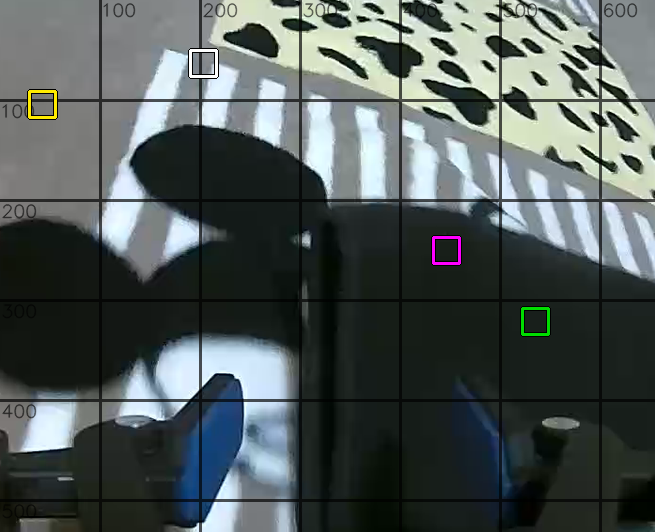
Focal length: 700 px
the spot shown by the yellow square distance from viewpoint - 260 mm
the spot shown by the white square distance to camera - 315 mm
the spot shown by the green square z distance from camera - 259 mm
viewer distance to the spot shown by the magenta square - 271 mm
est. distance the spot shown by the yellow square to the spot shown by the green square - 211 mm
